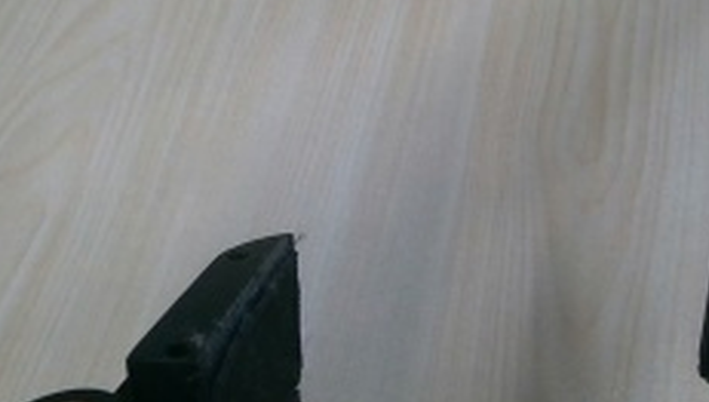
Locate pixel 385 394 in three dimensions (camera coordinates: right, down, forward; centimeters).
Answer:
(0.8, 4.9, 16.5)

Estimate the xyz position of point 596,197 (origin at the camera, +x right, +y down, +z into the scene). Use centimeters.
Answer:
(6.8, -0.1, 18.1)

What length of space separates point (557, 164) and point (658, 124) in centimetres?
3.3

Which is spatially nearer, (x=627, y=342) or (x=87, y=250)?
(x=627, y=342)

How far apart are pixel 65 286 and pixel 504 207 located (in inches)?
4.99

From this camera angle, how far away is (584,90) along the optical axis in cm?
20.1

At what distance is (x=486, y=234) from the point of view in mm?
183

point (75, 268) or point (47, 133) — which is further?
point (47, 133)

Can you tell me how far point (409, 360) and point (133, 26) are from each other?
16.0 cm

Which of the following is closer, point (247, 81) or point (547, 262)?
point (547, 262)

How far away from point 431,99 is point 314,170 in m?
0.04

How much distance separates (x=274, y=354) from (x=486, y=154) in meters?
0.12

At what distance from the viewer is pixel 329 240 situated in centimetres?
19.1

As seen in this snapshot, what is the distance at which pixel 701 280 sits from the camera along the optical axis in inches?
6.42

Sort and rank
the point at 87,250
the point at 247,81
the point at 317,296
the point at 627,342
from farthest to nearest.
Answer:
the point at 247,81 > the point at 87,250 > the point at 317,296 > the point at 627,342

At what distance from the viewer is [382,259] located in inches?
7.28

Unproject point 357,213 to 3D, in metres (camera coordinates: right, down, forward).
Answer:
(0.002, 0.004, 0.194)

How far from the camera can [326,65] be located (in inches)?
8.86

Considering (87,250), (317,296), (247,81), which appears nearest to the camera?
(317,296)

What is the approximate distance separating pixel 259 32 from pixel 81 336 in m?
0.11

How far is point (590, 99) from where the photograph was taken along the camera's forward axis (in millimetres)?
199

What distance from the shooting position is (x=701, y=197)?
0.574 feet

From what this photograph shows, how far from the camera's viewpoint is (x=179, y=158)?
21.7 cm
